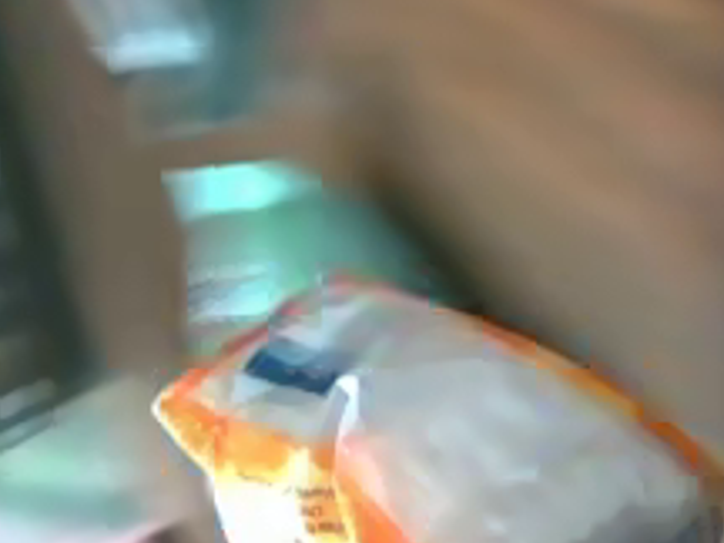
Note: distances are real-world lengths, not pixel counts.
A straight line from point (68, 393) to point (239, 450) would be 616 mm long.
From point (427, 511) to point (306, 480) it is 16 mm.
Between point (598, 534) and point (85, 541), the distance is 1137 mm.
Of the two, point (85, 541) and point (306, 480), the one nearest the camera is point (306, 480).
